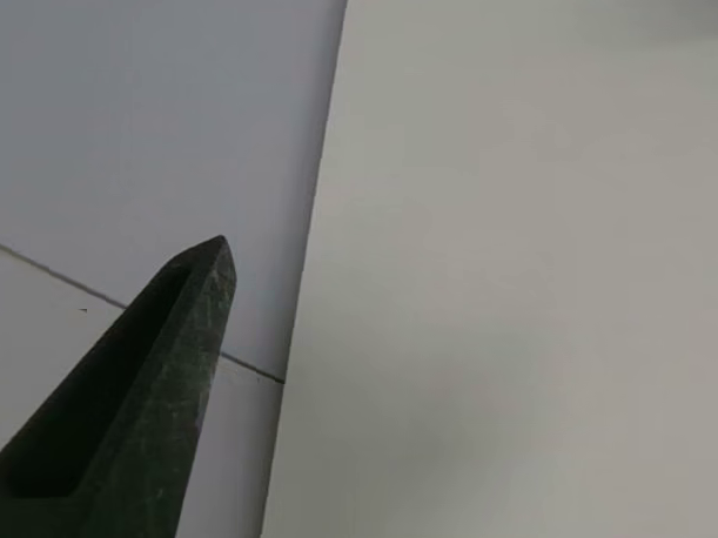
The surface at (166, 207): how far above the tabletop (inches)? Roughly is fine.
4 inches
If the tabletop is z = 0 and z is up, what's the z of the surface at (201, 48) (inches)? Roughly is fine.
4 inches
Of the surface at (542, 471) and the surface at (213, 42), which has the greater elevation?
the surface at (213, 42)
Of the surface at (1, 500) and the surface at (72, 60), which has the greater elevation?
the surface at (1, 500)
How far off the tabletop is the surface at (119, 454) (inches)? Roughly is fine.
12 inches
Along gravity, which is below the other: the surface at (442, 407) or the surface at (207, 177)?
the surface at (442, 407)
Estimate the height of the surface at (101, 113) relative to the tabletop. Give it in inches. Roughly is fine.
6 inches
